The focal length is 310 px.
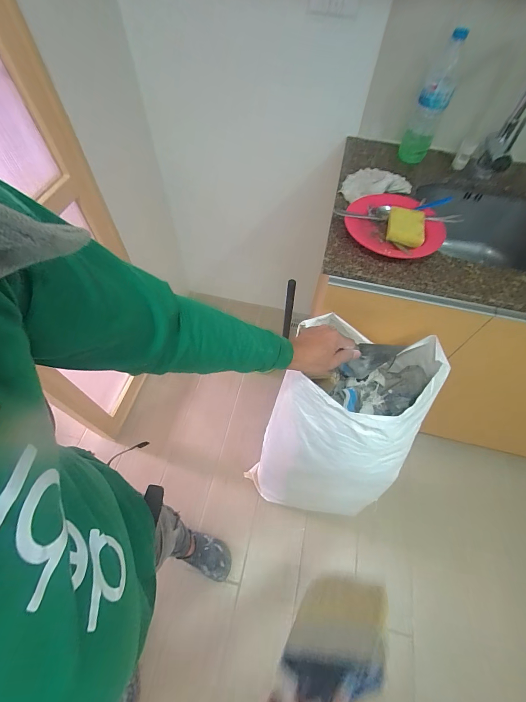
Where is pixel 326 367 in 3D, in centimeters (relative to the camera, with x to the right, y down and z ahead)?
(11.1, 2.9, 53.5)

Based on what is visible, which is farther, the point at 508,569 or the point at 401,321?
the point at 508,569

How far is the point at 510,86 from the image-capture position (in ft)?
2.30

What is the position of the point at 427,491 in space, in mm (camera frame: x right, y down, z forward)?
(666, 567, 1242)

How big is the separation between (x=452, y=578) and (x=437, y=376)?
971 millimetres

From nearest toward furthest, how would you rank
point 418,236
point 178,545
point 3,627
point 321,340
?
point 3,627 < point 321,340 < point 418,236 < point 178,545

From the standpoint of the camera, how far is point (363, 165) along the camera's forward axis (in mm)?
830

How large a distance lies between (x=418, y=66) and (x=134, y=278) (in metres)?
0.84

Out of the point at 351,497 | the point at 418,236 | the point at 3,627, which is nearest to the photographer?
the point at 3,627

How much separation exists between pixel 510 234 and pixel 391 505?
1.02 m

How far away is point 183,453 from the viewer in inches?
52.93

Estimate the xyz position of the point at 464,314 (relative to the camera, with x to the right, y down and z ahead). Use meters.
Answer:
(0.453, -0.083, 0.692)

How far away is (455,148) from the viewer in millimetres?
858

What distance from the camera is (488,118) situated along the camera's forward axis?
76.9cm

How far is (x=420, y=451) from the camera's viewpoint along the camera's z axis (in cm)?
127.4

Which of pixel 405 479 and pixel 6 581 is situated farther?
pixel 405 479

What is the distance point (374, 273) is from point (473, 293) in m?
0.20

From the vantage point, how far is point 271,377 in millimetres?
1457

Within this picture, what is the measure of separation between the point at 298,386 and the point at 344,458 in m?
0.20

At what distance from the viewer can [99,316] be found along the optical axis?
270 millimetres

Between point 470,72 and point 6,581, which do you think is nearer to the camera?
point 6,581

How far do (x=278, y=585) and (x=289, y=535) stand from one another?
6.07 inches

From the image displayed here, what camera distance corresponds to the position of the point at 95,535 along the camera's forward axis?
0.845 ft
